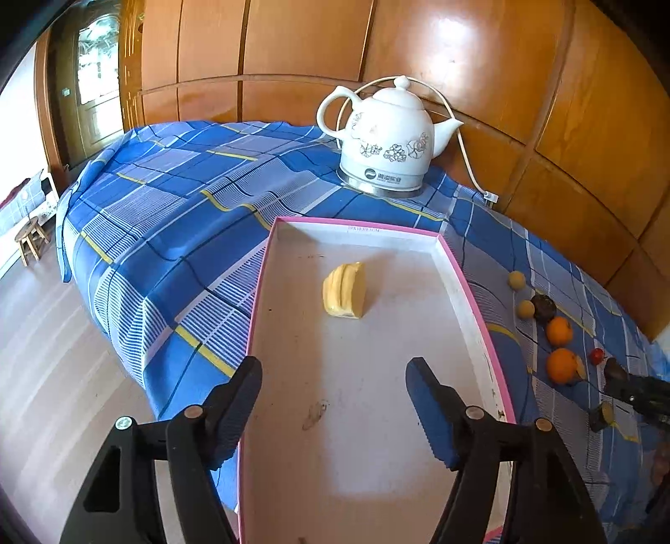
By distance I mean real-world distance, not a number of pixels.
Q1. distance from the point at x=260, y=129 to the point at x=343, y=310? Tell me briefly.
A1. Best guess: 60.5 cm.

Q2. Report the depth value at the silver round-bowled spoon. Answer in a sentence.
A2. I don't see any silver round-bowled spoon in this image.

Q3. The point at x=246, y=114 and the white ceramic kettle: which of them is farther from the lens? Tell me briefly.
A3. the point at x=246, y=114

